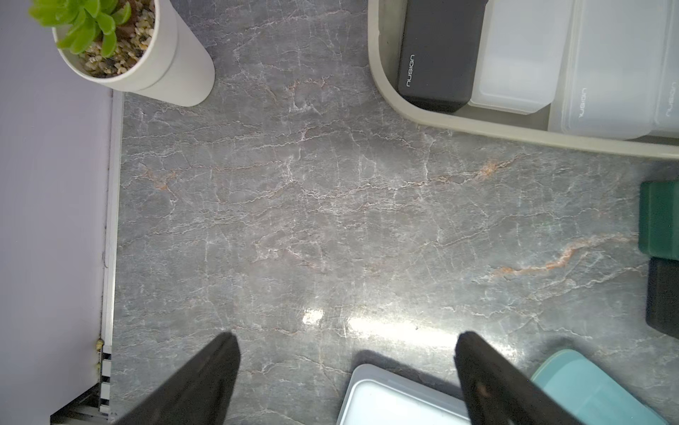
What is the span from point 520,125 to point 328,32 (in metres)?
0.220

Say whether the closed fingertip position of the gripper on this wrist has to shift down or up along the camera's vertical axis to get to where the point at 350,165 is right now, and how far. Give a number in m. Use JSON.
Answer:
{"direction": "up", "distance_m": 0.095}

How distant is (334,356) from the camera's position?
0.272 metres

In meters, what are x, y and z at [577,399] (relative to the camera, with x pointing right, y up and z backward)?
(0.229, -0.173, -0.231)

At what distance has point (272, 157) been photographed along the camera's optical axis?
26.9cm

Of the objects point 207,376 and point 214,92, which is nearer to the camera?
point 207,376

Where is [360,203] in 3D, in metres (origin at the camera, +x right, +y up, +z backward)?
(0.020, 0.007, -0.262)

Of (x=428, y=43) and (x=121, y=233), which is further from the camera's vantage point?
(x=121, y=233)

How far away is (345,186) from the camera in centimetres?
26.2

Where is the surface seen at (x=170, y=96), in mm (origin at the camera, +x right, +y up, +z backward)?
(-171, 105, -237)

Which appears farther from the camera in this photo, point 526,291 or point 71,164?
point 71,164

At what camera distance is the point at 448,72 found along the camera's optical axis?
217 millimetres

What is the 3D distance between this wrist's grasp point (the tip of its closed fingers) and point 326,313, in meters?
0.186

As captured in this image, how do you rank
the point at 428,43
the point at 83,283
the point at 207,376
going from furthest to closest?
the point at 83,283 > the point at 428,43 > the point at 207,376

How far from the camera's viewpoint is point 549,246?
0.804ft

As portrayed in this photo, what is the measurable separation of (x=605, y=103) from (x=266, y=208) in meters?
0.344

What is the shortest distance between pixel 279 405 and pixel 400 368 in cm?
14.8

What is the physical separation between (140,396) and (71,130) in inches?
12.56

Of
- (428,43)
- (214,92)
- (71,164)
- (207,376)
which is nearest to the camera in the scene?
(207,376)

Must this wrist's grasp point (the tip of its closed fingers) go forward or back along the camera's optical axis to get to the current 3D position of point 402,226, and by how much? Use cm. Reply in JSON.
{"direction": "forward", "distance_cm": 16.3}

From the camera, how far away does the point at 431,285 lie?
258mm

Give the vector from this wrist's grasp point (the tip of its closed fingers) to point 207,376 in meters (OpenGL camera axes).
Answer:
(-0.044, 0.000, 0.018)

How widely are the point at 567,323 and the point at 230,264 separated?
36.9 cm

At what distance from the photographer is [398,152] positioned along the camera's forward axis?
255 millimetres

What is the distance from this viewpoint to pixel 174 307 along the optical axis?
0.288 m

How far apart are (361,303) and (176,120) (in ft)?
0.952

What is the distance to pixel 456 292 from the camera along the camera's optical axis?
10.06 inches
